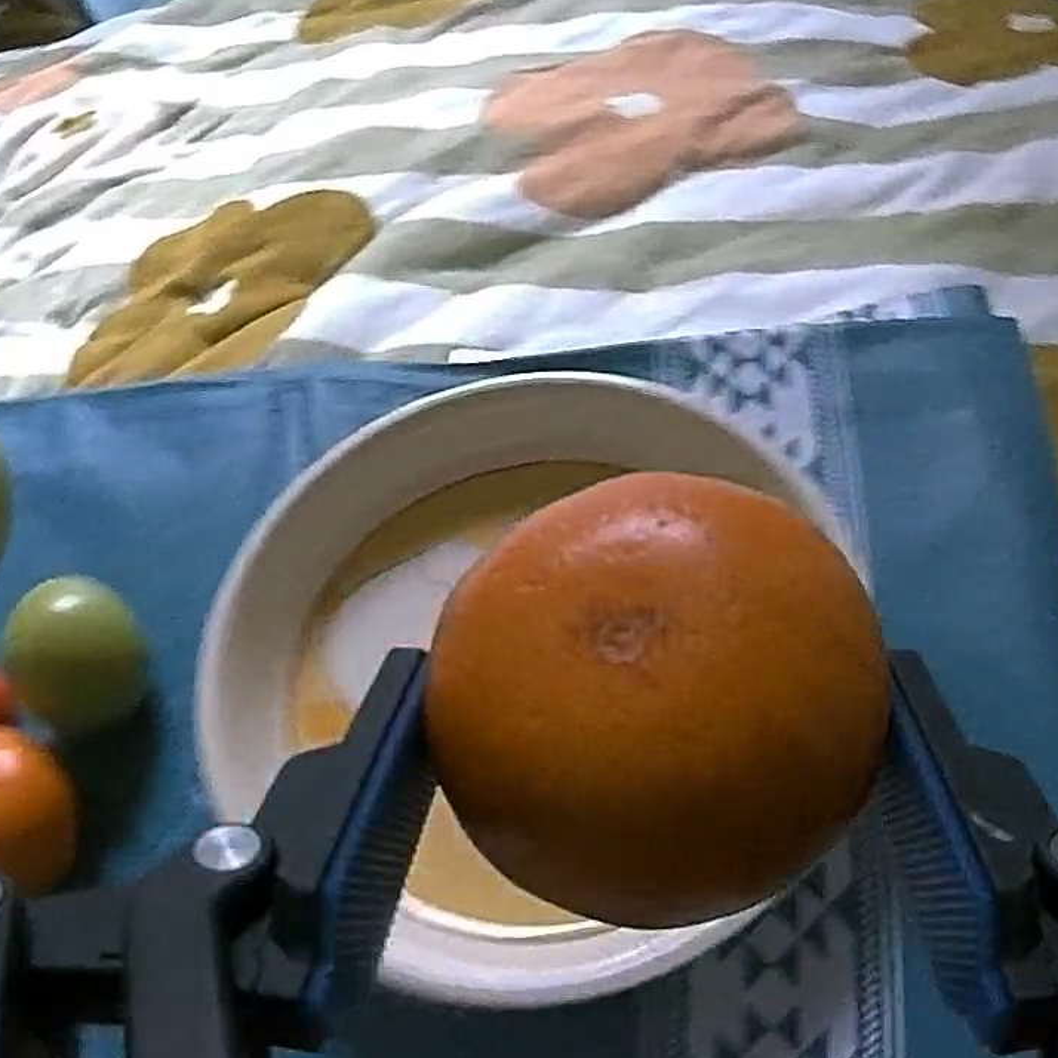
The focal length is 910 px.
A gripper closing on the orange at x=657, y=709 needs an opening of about 5.4 centimetres.
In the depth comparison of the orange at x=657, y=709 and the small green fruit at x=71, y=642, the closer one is the orange.
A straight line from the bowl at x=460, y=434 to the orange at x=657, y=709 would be 23.0 centimetres long.
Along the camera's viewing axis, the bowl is 30.8 centimetres out.
